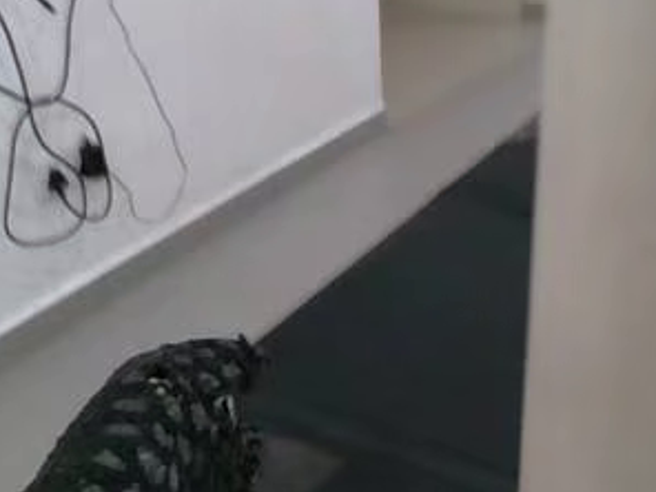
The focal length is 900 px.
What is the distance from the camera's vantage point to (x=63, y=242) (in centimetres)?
145.6

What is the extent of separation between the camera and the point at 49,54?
136.5 centimetres

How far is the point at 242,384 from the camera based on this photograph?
0.103 m

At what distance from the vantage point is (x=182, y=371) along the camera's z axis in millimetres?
97

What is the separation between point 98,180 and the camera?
1.490 metres

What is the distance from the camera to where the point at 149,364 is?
10.0 cm

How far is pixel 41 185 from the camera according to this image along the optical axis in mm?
1400
